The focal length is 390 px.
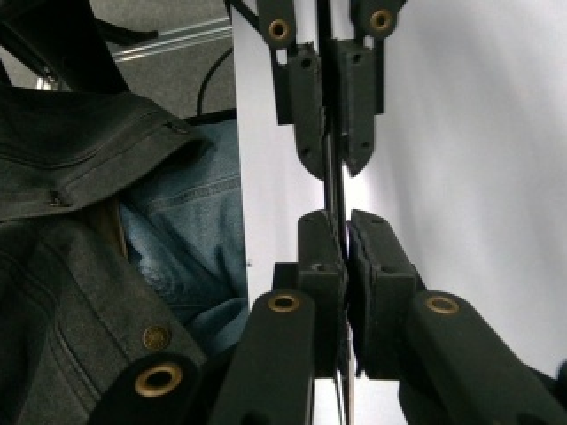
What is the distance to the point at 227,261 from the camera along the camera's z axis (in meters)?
0.310

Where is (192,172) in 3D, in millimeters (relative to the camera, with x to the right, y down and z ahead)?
(-78, -34, 335)

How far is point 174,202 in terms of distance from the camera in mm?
330

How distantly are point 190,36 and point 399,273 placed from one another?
3.660 ft

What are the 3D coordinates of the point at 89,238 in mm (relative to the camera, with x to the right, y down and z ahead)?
(-135, 18, 275)

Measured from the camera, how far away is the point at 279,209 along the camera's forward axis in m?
0.200

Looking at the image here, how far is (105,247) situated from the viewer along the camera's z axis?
0.277m

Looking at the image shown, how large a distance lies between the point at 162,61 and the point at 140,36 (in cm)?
8.9

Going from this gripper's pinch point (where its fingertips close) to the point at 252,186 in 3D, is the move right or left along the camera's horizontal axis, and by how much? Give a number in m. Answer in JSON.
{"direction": "left", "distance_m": 0.030}

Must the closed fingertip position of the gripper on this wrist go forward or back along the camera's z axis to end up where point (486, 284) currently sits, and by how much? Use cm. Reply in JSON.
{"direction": "forward", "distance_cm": 5.3}

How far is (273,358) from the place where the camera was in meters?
0.055

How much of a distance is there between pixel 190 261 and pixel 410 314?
0.862 ft

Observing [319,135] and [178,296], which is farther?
[178,296]

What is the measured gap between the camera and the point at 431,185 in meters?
0.187

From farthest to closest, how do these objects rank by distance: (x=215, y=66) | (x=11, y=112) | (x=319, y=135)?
(x=215, y=66) → (x=11, y=112) → (x=319, y=135)

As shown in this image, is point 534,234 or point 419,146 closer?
point 534,234

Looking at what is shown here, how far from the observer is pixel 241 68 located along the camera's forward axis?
0.240 meters

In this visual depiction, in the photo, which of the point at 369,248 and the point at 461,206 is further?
the point at 461,206

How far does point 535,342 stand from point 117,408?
16.5cm

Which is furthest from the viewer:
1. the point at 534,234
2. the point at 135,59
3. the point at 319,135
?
the point at 135,59

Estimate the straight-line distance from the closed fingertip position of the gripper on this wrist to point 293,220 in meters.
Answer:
0.085

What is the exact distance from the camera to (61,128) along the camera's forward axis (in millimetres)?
310

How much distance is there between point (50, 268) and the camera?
262 millimetres

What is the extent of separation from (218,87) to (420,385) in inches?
39.91

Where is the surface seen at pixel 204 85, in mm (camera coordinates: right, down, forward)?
(-201, -325, 996)

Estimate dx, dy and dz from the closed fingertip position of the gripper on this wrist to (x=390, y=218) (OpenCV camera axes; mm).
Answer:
(38, -3, 74)

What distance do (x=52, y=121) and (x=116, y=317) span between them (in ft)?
0.558
